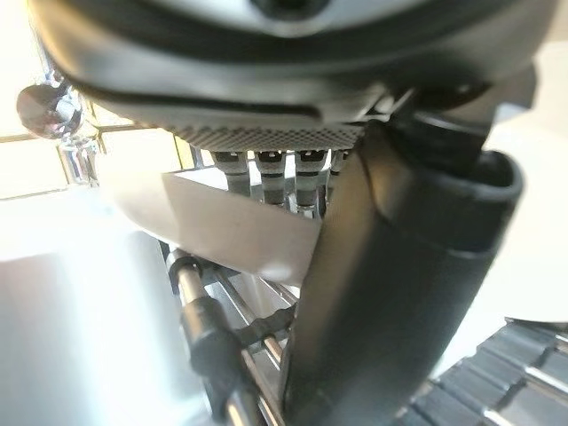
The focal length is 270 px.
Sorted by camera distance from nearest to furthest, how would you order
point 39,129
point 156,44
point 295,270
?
point 156,44 → point 295,270 → point 39,129

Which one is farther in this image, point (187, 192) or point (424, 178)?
point (187, 192)

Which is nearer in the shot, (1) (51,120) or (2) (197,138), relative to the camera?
(2) (197,138)

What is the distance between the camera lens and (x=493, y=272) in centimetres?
14.1

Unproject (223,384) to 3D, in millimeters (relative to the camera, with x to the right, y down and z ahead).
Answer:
(-19, 41, 70)

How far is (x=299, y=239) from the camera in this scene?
0.093 metres

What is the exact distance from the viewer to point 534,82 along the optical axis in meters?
0.072

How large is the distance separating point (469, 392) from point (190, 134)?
4.54 inches

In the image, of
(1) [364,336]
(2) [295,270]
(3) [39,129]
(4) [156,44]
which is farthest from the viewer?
(3) [39,129]

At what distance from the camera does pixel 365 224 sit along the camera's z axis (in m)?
0.055

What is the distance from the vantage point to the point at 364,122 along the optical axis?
0.199ft

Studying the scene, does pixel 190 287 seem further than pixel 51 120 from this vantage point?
No

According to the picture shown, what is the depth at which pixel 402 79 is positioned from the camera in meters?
0.047

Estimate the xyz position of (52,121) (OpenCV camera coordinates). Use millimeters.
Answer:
(-206, -87, 227)

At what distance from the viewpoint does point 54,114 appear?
0.747 feet

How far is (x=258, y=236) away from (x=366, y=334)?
0.049 metres

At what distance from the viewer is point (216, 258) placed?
9.9cm

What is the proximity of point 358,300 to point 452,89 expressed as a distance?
4.6cm

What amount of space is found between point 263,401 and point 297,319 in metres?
0.023

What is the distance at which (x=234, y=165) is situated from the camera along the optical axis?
11.7 cm

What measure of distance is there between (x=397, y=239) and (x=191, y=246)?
0.076m

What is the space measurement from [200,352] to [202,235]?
0.044 metres

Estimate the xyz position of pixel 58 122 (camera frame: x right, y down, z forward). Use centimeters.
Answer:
(-20.5, -8.8, 23.2)
